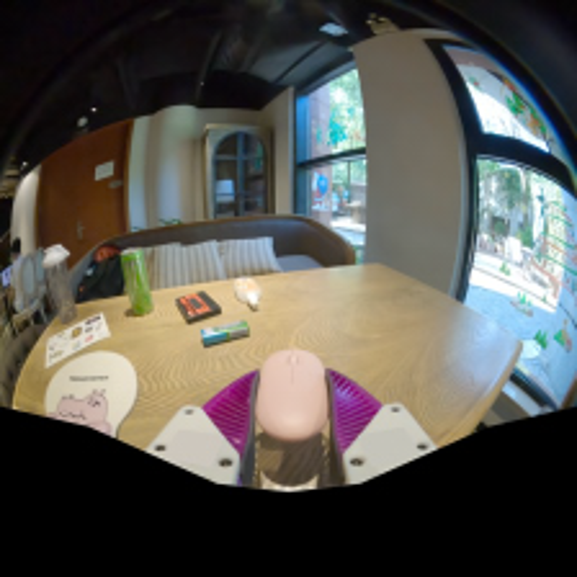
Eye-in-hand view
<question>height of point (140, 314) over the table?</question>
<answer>0.0 inches</answer>
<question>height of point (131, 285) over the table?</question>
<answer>2.9 inches</answer>
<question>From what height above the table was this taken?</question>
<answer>8.8 inches</answer>
